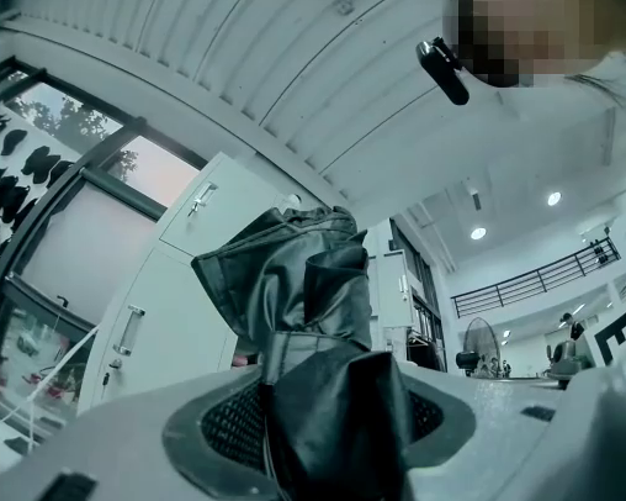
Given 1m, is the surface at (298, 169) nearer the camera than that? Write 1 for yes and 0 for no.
0
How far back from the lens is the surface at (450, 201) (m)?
4.061m.
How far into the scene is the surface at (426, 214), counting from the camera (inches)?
173.8in.
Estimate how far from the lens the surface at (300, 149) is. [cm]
168.9cm.
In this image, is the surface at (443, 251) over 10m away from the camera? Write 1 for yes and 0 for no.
0
